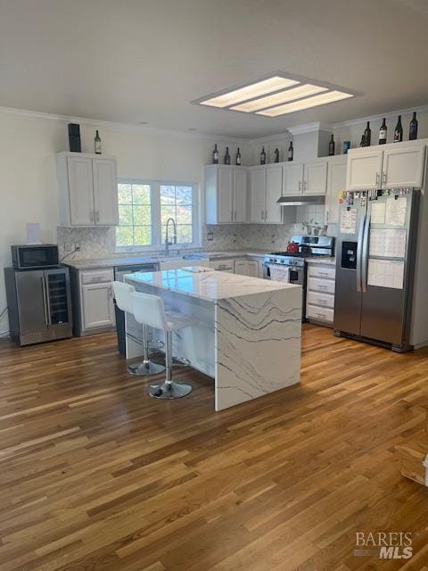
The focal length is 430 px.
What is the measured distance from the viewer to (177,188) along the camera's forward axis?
6.91 metres

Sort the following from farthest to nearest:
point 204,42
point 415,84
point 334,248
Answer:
point 334,248
point 415,84
point 204,42

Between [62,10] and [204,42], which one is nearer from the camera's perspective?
[62,10]

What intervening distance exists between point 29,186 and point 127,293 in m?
2.55

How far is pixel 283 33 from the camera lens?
2947mm

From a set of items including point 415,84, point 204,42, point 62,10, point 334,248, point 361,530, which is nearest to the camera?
point 361,530

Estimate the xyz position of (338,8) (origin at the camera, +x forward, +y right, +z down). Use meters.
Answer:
(2.59, 0.75, -1.68)

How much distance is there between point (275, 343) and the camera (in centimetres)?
374

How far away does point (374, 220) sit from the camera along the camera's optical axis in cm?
489

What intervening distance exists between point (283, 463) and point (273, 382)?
1097 mm

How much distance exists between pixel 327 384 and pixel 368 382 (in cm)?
41

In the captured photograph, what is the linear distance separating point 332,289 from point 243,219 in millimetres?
2295

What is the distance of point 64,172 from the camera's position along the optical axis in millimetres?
5457

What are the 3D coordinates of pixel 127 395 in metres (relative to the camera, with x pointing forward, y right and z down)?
(3.77, -0.76, 0.97)

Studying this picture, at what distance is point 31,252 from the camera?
17.1ft

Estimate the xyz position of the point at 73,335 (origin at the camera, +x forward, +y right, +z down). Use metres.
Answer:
(5.61, -1.84, 0.65)

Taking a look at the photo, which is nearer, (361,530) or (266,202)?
(361,530)

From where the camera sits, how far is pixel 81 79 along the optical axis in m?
3.99

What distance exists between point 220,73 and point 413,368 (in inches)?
135

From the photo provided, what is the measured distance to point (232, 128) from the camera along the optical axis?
639 cm

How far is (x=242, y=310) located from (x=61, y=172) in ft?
11.3

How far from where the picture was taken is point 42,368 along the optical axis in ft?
14.7

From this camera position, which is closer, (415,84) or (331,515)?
(331,515)
